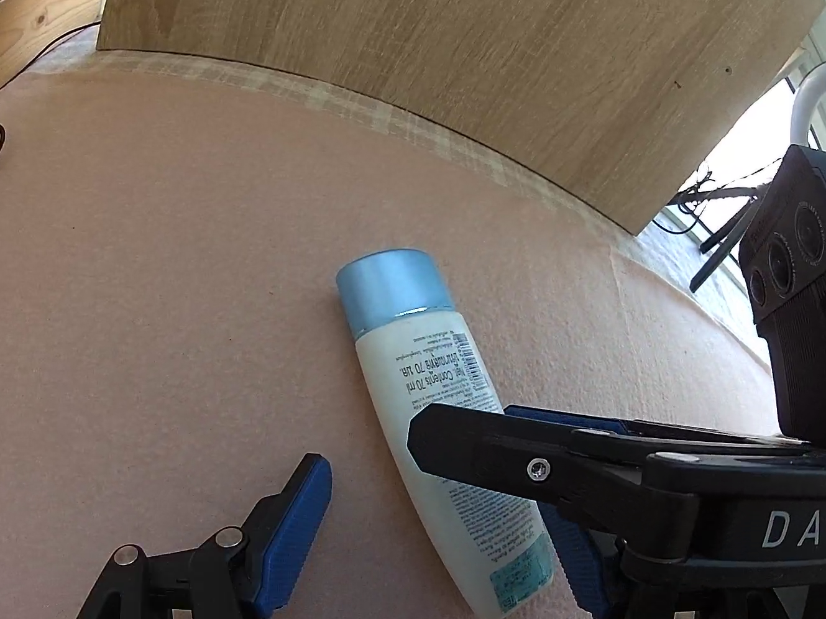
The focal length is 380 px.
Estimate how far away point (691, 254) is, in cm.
45.8
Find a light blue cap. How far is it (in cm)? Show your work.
Location: (386, 287)
Edges: (343, 303), (439, 273)
Size in pixels = √((439 − 343)² + (303 − 273)²) = 101 px
True size ≈ 3.9 cm
Distance = focal length × true size / size in pixels = 380 × 3.9 / 101 = 14.7 cm
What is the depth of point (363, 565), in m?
0.12
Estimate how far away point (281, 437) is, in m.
0.12
